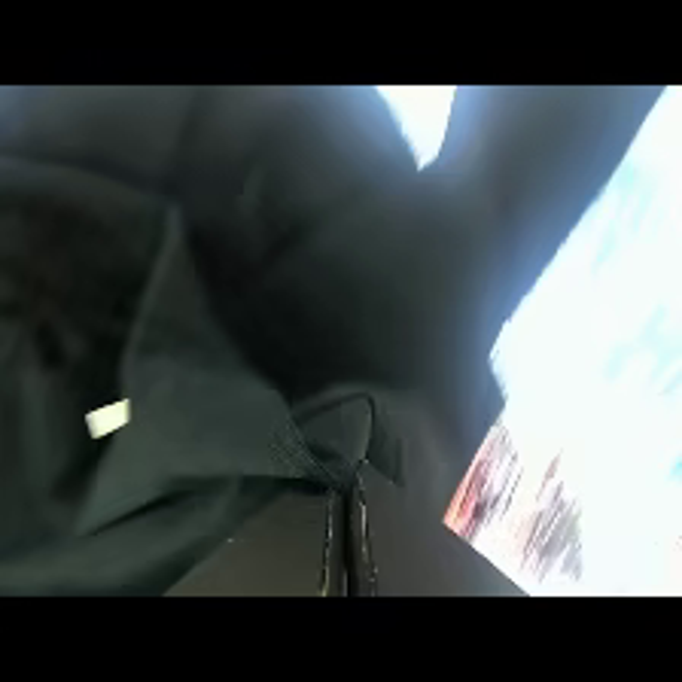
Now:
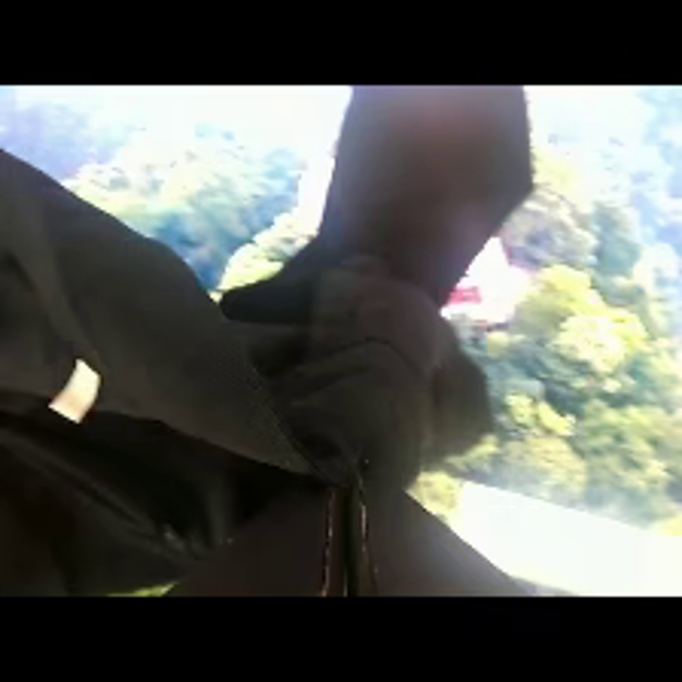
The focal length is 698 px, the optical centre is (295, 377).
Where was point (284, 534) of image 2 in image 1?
on the gripper
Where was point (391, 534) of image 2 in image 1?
on the gripper
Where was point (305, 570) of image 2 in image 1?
on the gripper
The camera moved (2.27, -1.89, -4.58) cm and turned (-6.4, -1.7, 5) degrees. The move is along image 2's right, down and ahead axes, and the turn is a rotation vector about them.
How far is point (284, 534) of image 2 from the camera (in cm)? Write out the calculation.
In image 1: it moves with the camera, so can't triangulate
Depth by eye ≈ 12.0 cm
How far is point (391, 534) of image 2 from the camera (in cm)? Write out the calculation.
In image 1: it moves with the camera, so can't triangulate
Depth by eye ≈ 12.1 cm
